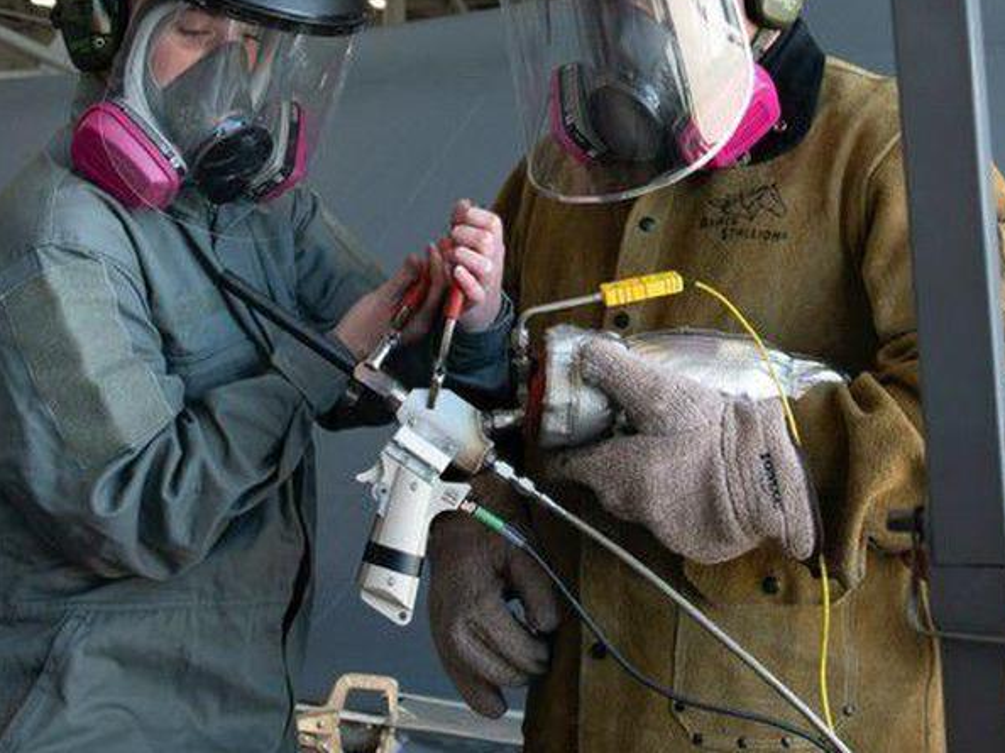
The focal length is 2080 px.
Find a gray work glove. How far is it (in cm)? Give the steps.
Position in the image: (692, 462)
Opposite edges: (581, 368), (818, 540)
Apparent span = √((818 - 581)² + (540 - 368)²) = 293 px
Physical span ≈ 24.4 cm
Depth = focal length · physical span / apparent span = 2080 · 24.4 / 293 = 173.2 cm
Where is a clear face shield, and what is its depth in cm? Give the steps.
Position in the image: (217, 105)
Opposite edges: (88, 146), (342, 78)
Apparent span = √((342 - 88)² + (146 - 78)²) = 263 px
Physical span ≈ 25.9 cm
Depth = focal length · physical span / apparent span = 2080 · 25.9 / 263 = 204.8 cm
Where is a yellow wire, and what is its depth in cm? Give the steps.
Position in the image: (799, 442)
Opposite edges: (708, 283), (836, 730)
Apparent span = √((836 - 708)² + (730 - 283)²) = 465 px
Physical span ≈ 40.0 cm
Depth = focal length · physical span / apparent span = 2080 · 40.0 / 465 = 178.9 cm
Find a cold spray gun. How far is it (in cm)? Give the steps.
Position in the image: (420, 442)
Opposite edges: (359, 584), (620, 280)
Apparent span = √((620 - 359)² + (584 - 280)²) = 401 px
Physical span ≈ 34.4 cm
Depth = focal length · physical span / apparent span = 2080 · 34.4 / 401 = 178.4 cm
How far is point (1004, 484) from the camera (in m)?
1.337
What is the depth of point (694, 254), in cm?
197.5
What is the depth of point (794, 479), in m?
1.726
